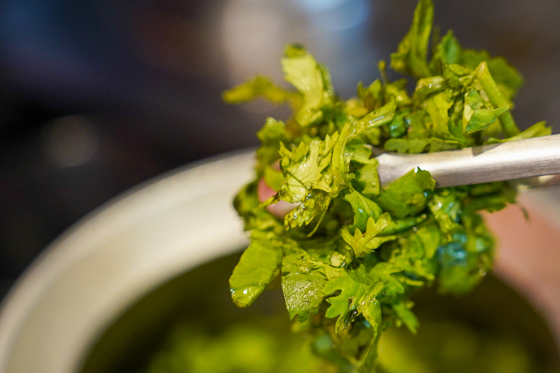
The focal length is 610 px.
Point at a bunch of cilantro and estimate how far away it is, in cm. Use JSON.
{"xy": [347, 201], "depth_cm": 14.4}
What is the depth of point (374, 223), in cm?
14.1
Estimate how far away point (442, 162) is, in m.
0.148
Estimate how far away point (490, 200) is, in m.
0.158
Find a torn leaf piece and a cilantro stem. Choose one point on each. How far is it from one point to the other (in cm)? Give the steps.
Torn leaf piece: at (254, 271), depth ≈ 14.4 cm
Cilantro stem: at (496, 100), depth ≈ 14.5 cm
Difference in the image plane ≈ 7.1 cm
Depth difference = 14.5 − 14.4 = 0.1 cm
Straight-line distance = √(difference in the image plane² + depth difference²) = √(7.1² + 0.1²) = 7.1 cm
